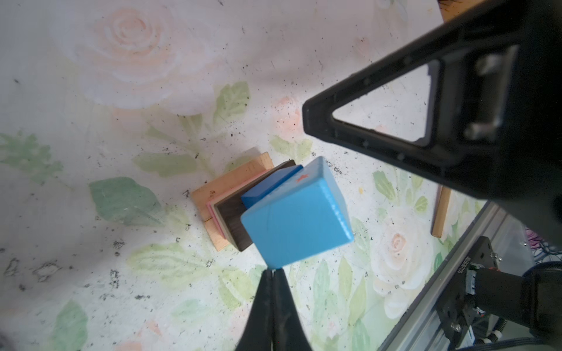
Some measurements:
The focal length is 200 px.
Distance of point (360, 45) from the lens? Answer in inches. Roughly 11 inches
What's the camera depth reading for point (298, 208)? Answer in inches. Roughly 3 inches
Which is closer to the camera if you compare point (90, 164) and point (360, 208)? Point (90, 164)
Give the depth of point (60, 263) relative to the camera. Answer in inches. Roughly 5 inches
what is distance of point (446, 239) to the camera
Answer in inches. Roughly 13 inches
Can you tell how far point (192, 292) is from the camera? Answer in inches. Roughly 6 inches
